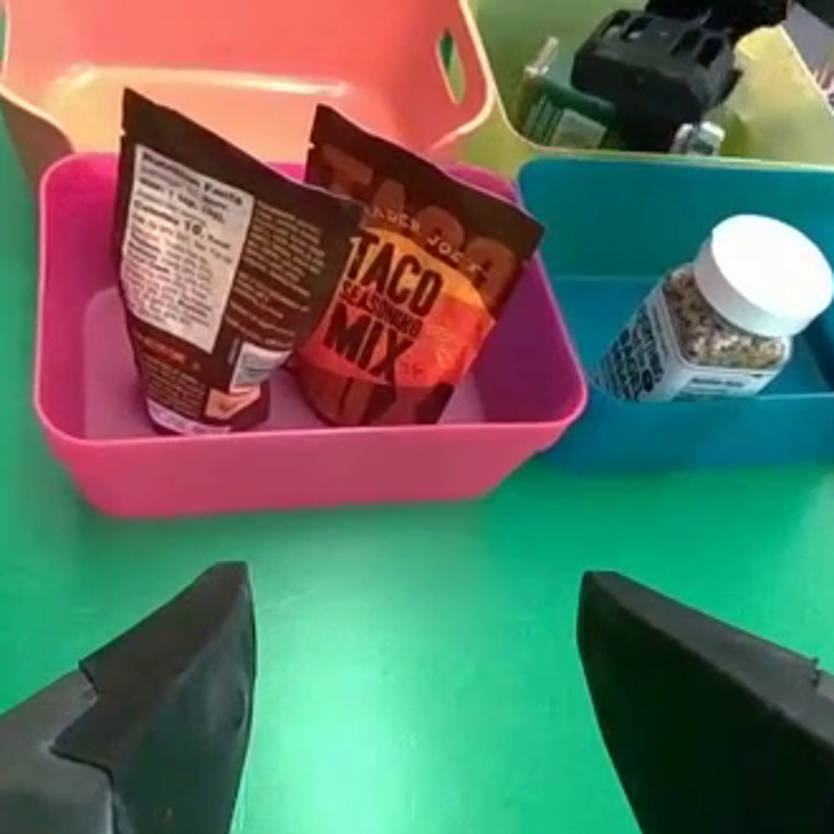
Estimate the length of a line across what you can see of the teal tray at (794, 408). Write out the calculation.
Real span ≈ 13.6 cm
Edges: (745, 167), (760, 462)
Span in pixels = √((760 − 745)² + (462 − 167)²) = 295 px
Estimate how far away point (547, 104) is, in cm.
39.2
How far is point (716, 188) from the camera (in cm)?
37.4
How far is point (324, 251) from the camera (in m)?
0.25
